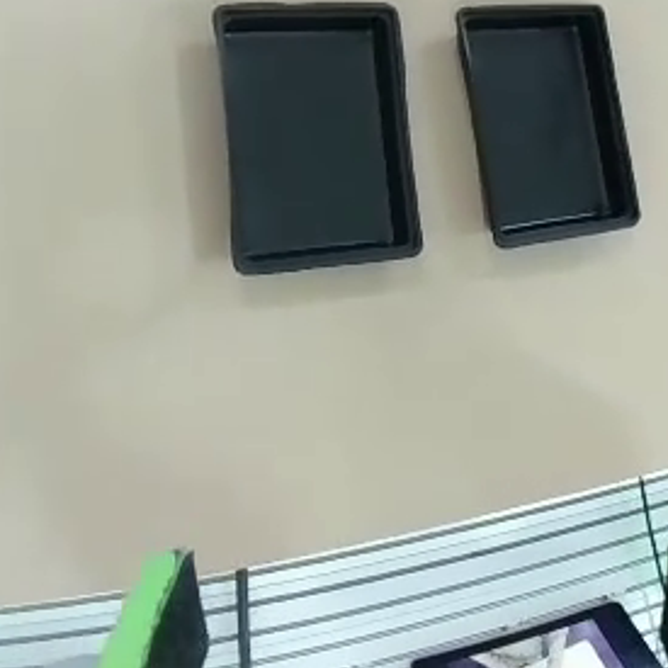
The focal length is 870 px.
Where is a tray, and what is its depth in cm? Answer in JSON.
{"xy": [555, 156], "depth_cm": 71.2}
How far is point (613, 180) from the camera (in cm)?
71.8
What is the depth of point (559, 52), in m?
0.714
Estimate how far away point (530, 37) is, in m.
0.703
